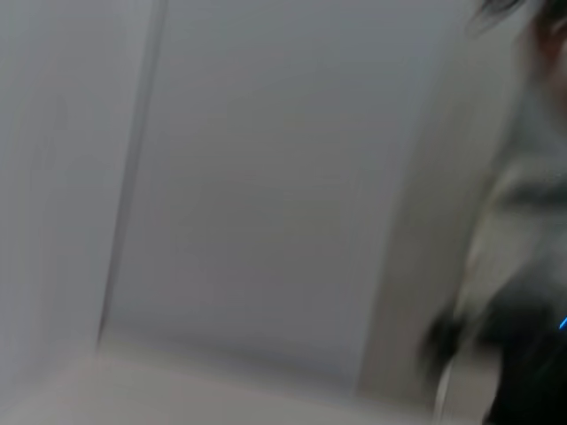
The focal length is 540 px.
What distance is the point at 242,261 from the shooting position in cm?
76.5

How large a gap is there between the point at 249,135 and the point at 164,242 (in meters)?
0.196

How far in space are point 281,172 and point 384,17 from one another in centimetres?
24.0

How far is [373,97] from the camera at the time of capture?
2.337 ft

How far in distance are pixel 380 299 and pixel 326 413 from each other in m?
0.178

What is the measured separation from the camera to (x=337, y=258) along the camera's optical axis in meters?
0.750

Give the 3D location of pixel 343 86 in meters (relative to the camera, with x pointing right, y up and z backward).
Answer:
(0.087, 0.171, -0.715)

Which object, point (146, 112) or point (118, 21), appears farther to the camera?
point (146, 112)

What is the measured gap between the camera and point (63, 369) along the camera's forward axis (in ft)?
2.038

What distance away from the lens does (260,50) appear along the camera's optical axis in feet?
2.369

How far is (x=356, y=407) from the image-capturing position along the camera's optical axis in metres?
0.679

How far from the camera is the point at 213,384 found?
0.662m

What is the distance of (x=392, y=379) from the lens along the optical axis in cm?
76.8

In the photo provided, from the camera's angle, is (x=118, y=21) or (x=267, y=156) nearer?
(x=118, y=21)

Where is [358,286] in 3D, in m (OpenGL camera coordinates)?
(0.112, -0.099, -0.752)

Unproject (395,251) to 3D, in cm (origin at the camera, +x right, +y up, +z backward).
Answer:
(16.2, -4.9, -74.0)

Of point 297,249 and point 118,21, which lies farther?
point 297,249

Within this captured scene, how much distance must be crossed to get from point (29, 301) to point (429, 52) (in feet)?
1.839

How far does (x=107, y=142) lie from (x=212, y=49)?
7.51 inches

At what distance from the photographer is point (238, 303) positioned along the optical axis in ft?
2.542

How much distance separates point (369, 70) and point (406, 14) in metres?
0.080
